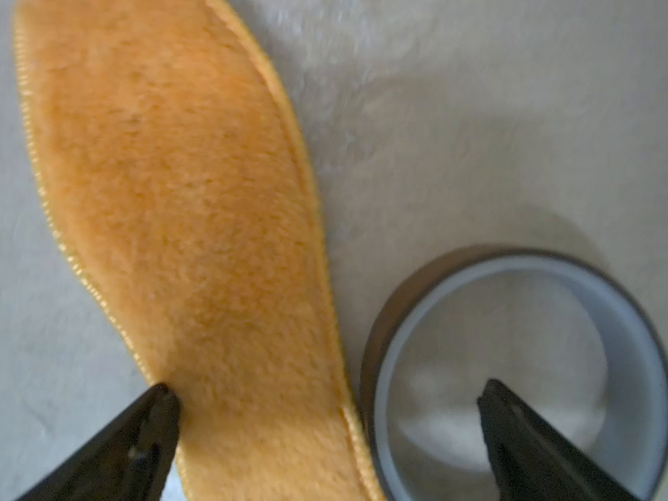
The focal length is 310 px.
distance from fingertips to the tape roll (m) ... 0.094
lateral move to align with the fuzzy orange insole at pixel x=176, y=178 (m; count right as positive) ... -0.045
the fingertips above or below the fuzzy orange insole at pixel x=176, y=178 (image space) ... below
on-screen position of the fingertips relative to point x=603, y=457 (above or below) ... above
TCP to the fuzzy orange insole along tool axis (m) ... 0.025
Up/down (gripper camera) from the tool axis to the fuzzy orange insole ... up
